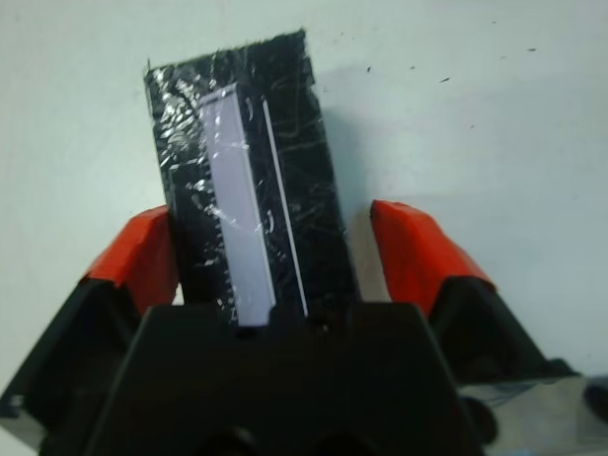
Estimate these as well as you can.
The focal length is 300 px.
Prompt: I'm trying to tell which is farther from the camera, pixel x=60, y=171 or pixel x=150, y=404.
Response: pixel x=60, y=171

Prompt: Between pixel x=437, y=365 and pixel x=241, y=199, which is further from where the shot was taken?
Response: pixel x=241, y=199

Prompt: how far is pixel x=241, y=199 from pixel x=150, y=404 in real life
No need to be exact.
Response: 62 millimeters

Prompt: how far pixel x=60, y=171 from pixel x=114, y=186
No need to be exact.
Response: 29 millimeters

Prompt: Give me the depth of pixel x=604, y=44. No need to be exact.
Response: 126 millimeters

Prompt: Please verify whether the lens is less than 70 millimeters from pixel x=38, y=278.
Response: no

